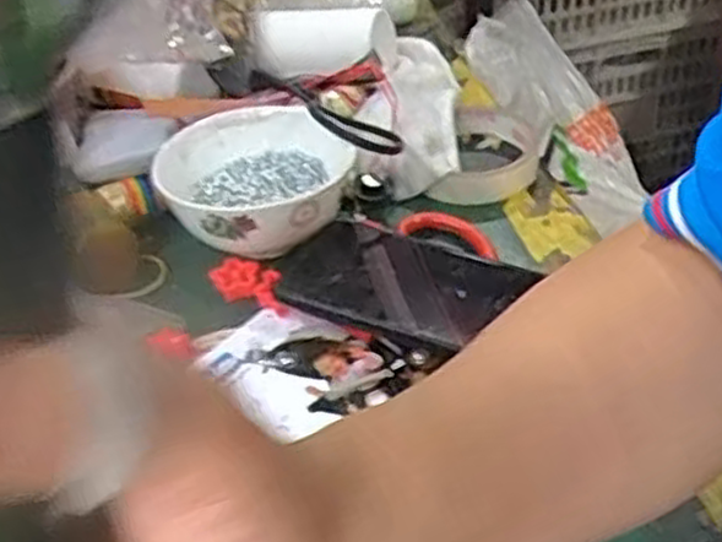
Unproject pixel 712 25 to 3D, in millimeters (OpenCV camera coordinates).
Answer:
(565, -395, 1501)

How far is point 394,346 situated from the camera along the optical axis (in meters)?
0.460

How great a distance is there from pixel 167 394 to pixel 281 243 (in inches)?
14.22

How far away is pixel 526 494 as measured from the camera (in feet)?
0.765

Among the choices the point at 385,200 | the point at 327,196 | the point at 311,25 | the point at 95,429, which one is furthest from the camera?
the point at 311,25

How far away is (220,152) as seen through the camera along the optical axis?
0.550 m

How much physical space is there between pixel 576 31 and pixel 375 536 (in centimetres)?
138.5

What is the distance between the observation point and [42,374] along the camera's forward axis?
0.129m

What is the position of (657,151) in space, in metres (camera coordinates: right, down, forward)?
(0.515, -0.208, 1.619)

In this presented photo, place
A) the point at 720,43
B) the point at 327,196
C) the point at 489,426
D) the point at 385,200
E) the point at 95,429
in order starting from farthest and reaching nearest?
the point at 720,43 → the point at 385,200 → the point at 327,196 → the point at 489,426 → the point at 95,429

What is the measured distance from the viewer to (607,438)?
0.257 m

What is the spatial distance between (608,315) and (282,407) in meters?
0.203

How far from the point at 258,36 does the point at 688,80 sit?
1.113 m

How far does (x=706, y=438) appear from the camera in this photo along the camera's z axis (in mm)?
291

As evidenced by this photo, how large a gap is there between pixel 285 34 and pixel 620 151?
0.526 m

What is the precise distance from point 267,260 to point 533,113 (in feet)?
1.387

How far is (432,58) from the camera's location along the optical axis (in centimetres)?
65.8

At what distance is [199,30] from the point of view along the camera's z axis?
0.600 meters

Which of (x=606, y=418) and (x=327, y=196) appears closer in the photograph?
(x=606, y=418)

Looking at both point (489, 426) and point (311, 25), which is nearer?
point (489, 426)

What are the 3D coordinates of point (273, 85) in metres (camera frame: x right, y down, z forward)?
(-0.060, -0.129, 0.638)

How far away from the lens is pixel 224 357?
46.8cm

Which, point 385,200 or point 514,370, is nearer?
point 514,370
